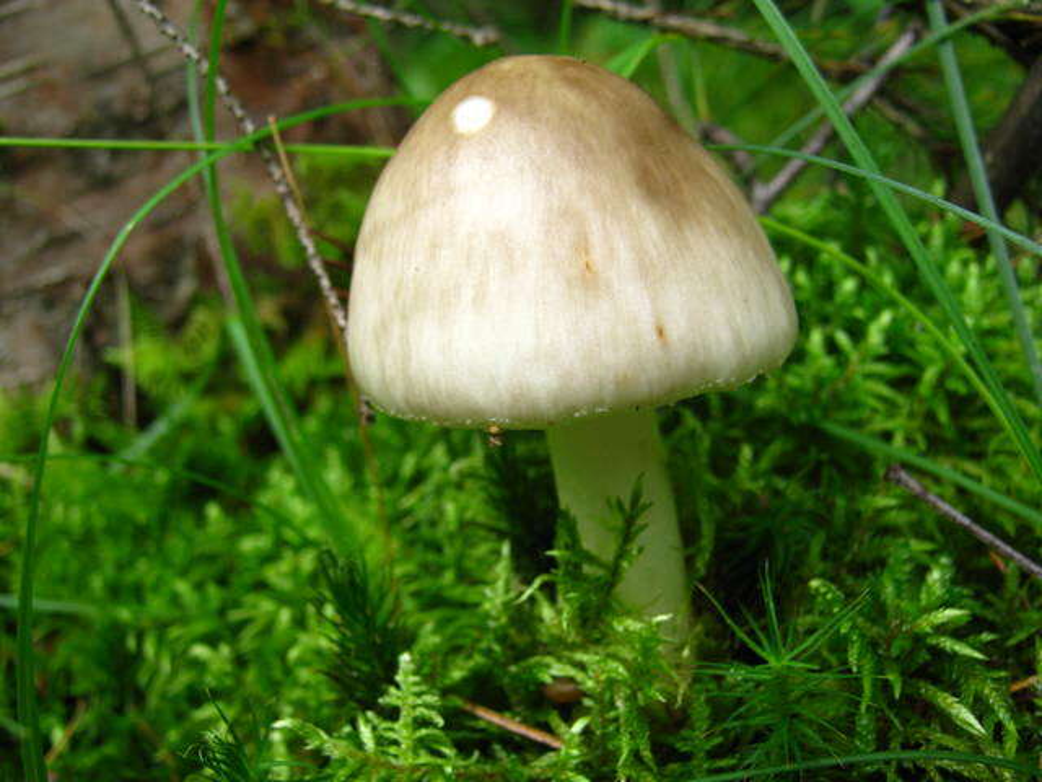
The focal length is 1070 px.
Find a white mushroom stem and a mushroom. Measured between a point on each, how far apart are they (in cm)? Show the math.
White mushroom stem: pixel (611, 478), depth: about 15.1 cm
Mushroom: pixel (564, 290), depth: about 12.1 cm
Gap in the image plane: about 2.5 cm
Depth gap = 15.1 - 12.1 = 3.0 cm
Straight-line distance = sqrt(gap in the image plane^2 + depth gap^2) = sqrt(2.5^2 + 3.0^2) = 3.9 cm
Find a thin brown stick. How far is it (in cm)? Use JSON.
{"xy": [827, 127], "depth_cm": 19.0}
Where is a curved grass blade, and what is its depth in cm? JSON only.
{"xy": [933, 470], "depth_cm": 14.1}
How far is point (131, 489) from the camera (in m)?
0.213
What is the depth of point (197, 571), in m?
0.197
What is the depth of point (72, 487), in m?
0.215
